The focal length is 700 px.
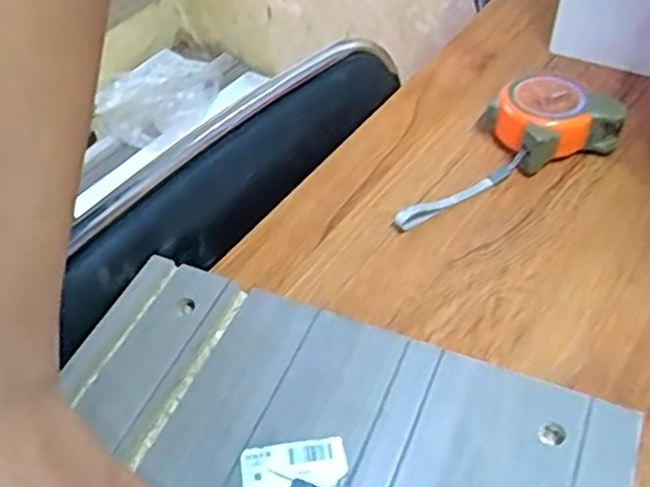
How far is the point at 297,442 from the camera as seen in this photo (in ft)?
1.304

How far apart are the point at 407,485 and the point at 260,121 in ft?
1.039

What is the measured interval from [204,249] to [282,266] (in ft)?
0.209

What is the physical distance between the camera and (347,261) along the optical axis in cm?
51.3

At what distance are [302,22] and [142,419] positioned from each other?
1.316 m

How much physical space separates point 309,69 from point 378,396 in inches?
13.50

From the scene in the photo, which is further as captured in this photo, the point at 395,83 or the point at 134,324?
the point at 395,83

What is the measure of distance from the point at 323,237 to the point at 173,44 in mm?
1570

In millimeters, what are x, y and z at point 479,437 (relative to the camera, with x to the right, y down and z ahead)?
(88, 110, 401)

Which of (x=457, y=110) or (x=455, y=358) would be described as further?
(x=457, y=110)

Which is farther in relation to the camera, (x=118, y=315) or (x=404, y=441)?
(x=118, y=315)

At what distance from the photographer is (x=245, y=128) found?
0.561 metres

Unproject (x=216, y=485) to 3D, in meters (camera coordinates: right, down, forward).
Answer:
(-0.060, 0.134, 0.388)

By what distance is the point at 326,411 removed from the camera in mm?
408

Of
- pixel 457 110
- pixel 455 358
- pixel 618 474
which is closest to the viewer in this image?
pixel 618 474

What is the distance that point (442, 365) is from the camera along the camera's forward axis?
1.423 ft

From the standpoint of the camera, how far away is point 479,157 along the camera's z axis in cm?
59.7

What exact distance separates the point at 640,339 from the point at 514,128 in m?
0.201

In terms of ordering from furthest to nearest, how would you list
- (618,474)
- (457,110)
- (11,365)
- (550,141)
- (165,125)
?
(165,125)
(457,110)
(550,141)
(618,474)
(11,365)

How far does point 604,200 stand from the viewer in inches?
22.42

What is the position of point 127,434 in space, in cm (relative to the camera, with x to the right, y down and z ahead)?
(-11.6, 11.3, 41.2)

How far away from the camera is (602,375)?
1.468ft

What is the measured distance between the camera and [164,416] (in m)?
0.424
